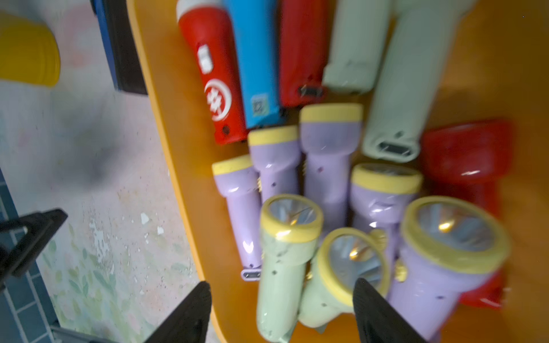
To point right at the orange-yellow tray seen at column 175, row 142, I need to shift 92 mm left and 37 mm up.
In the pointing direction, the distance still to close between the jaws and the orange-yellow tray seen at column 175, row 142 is 103 mm.
